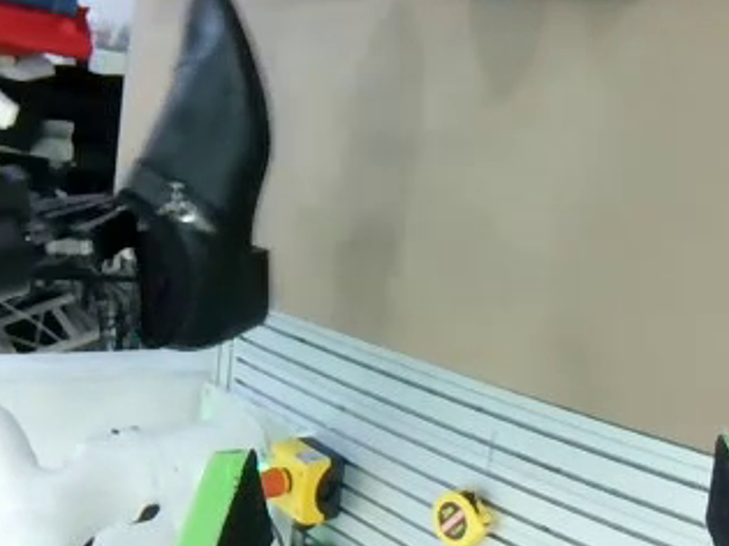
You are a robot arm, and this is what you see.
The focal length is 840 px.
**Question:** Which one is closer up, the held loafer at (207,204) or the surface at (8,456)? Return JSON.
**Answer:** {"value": "held loafer at (207,204)"}

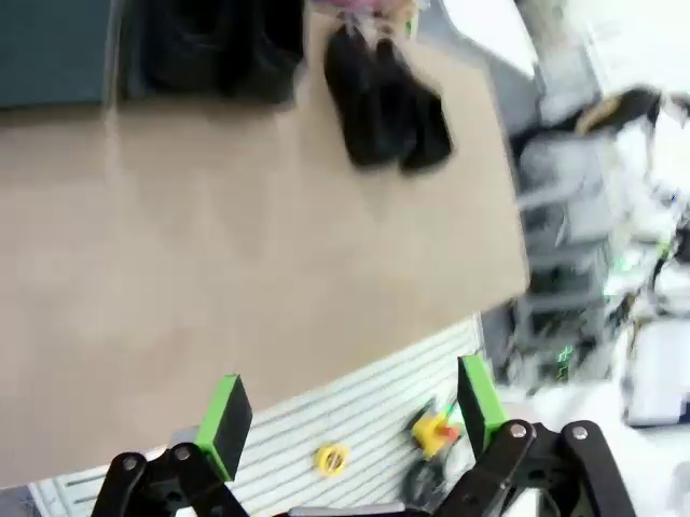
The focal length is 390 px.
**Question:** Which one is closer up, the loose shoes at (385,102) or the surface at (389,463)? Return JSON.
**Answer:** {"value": "loose shoes at (385,102)"}

